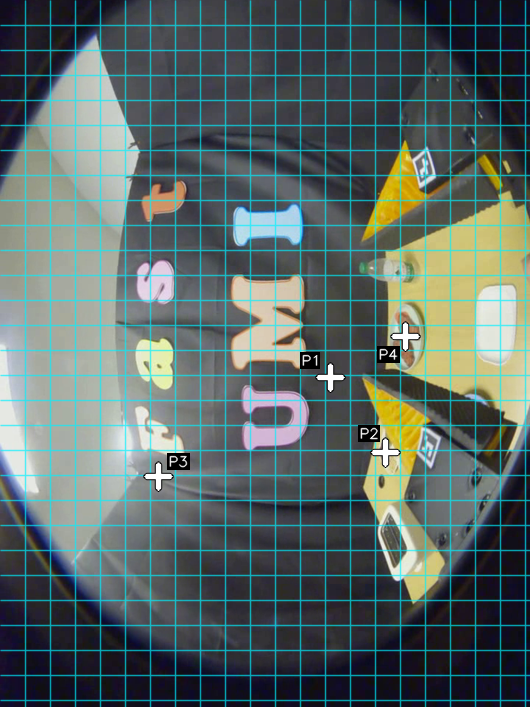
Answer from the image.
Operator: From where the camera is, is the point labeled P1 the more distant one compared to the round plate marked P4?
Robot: yes
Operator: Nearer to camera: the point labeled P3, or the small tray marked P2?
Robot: I'd say the small tray marked P2.
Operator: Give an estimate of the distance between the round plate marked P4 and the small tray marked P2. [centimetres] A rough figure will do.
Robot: Roughly 43 cm in a straight line.
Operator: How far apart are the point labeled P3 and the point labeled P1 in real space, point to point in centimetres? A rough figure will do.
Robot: ~119 cm
